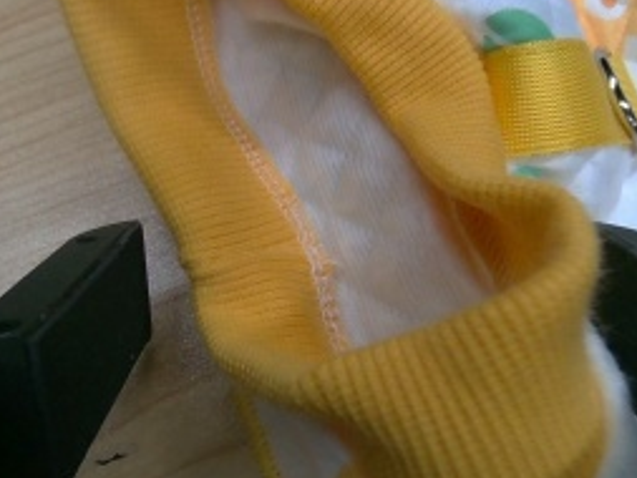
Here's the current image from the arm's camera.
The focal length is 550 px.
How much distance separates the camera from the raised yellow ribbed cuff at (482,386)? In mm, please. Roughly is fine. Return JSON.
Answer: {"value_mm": 51}
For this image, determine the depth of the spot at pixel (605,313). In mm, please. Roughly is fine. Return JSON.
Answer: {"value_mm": 83}
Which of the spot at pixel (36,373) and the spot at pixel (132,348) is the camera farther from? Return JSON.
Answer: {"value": "spot at pixel (132,348)"}
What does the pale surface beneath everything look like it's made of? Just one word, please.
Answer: Wood
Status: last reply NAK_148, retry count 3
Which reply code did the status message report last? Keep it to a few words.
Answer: NAK_148
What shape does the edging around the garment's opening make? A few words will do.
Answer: An elongated, curved loop
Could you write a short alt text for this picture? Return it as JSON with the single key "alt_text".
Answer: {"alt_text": "Close-up of a small white garment with stretchy yellow trim between black gripper fingers"}
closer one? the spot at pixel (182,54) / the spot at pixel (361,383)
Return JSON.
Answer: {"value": "spot at pixel (361,383)"}
